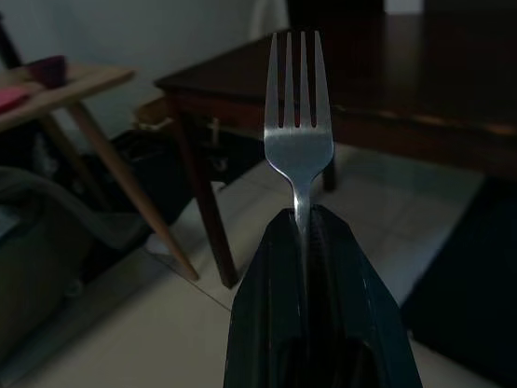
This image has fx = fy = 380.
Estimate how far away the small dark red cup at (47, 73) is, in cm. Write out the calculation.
Real size ~ 7.3 cm
Edge pixels: (33, 77), (66, 69)
Size in pixels = sqrt((66 - 33)**2 + (77 - 69)**2) = 34 px
Distance = focal length * real size / size in pixels = 380 * 7.3 / 34 = 81.6 cm
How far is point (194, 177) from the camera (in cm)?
89.6
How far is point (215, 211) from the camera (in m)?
0.96
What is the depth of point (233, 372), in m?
0.06
